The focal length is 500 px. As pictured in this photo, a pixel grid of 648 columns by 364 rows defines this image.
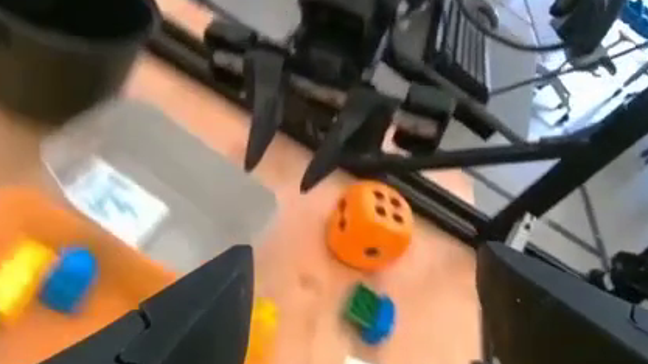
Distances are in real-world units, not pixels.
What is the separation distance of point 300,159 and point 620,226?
10.663ft

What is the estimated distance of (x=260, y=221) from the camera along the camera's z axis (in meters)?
0.538

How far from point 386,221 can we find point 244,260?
1.633ft

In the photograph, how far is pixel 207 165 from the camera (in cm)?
52.4

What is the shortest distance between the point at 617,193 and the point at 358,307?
3662 mm

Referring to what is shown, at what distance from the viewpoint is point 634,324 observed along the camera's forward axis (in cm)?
6.8

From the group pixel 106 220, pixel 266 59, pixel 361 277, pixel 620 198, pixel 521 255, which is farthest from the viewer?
pixel 620 198

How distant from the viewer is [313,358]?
51.5cm

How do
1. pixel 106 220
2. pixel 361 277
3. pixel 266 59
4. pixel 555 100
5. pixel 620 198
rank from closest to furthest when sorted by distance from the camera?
pixel 266 59, pixel 106 220, pixel 361 277, pixel 620 198, pixel 555 100

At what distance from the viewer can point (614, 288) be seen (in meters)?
0.814

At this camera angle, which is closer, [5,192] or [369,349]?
[5,192]

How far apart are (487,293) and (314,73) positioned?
0.898ft

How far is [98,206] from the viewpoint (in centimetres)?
46.9

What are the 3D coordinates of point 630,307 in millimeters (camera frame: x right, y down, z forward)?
(45, 18, 74)

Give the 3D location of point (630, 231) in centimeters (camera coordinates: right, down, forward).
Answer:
(199.4, 31.8, 329.7)

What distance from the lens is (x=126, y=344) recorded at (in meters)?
0.064

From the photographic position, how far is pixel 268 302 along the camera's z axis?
51.2 cm

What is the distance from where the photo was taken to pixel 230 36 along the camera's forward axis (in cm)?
35.3

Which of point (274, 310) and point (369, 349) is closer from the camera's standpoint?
point (274, 310)

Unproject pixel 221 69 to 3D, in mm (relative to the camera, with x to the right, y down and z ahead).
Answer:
(-79, -87, 384)

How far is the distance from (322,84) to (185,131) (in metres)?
0.208

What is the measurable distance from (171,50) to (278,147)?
0.198 metres

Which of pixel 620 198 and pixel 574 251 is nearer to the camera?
pixel 574 251
